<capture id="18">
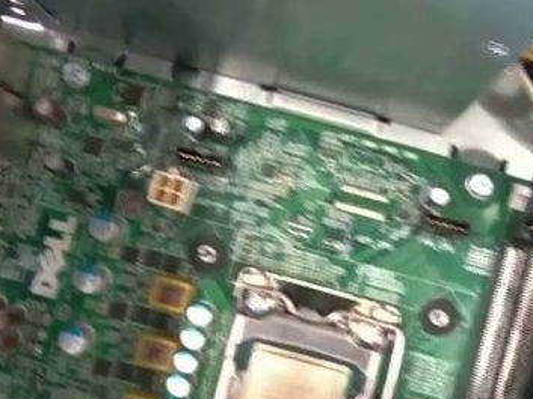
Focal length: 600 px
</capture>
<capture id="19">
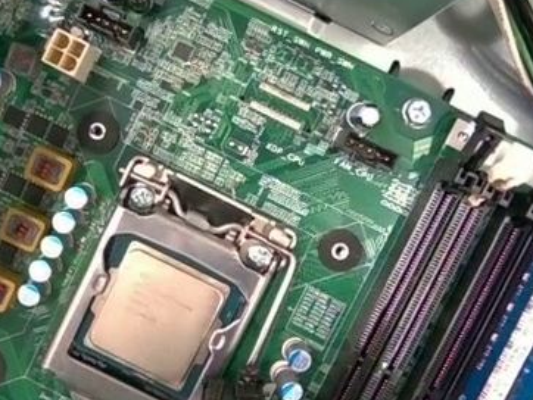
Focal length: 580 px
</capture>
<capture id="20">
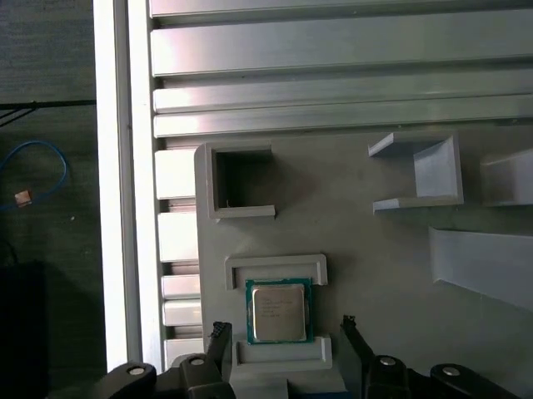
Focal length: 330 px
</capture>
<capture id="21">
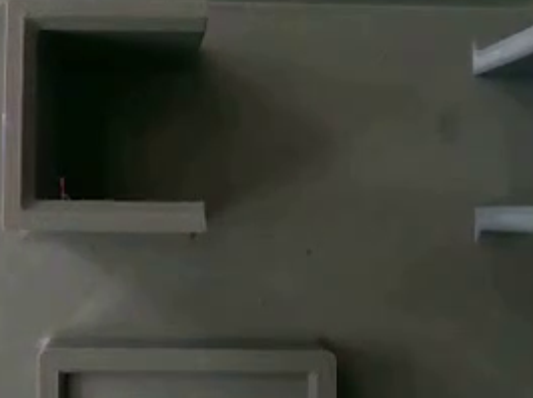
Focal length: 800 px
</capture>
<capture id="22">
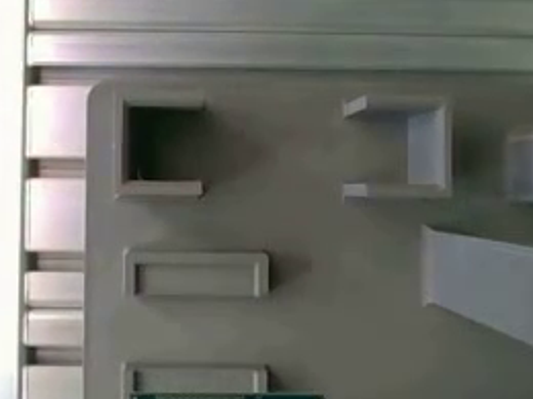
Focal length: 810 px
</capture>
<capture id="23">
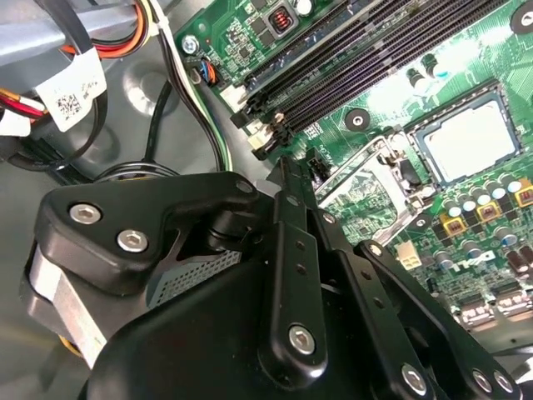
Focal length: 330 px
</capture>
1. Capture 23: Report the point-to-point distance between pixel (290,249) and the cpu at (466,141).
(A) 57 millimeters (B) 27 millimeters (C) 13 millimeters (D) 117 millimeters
(D) 117 millimeters
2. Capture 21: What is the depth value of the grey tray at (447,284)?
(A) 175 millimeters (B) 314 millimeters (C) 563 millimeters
(A) 175 millimeters
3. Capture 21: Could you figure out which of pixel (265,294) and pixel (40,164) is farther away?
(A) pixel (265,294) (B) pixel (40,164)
(A) pixel (265,294)
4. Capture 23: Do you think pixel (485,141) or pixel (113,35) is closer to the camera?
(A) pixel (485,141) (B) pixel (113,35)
(B) pixel (113,35)
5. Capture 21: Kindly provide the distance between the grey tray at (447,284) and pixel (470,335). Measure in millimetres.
12 millimeters
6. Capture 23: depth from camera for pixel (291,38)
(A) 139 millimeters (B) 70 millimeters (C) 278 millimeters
(A) 139 millimeters
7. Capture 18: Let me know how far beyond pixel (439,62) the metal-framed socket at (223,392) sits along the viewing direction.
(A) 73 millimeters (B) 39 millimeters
(B) 39 millimeters
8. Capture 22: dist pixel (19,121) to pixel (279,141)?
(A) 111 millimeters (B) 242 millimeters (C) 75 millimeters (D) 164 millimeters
(A) 111 millimeters
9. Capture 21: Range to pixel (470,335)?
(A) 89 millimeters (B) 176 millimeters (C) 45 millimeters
(B) 176 millimeters
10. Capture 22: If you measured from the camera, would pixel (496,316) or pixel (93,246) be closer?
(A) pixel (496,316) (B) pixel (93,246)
(A) pixel (496,316)
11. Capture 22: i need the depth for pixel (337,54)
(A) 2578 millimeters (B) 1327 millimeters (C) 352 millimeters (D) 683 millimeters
(C) 352 millimeters
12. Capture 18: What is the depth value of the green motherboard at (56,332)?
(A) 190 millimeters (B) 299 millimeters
(A) 190 millimeters
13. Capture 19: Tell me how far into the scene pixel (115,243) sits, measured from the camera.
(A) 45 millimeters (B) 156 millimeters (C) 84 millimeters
(B) 156 millimeters
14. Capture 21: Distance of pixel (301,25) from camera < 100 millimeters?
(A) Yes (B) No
(B) No
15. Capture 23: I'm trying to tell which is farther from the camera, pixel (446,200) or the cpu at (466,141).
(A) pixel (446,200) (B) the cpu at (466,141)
(A) pixel (446,200)
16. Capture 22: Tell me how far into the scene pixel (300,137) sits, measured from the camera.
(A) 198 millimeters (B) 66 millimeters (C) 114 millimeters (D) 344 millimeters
(D) 344 millimeters
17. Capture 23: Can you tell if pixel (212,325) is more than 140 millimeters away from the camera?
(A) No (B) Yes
(A) No
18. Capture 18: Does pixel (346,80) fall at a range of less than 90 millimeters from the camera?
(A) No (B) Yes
(A) No
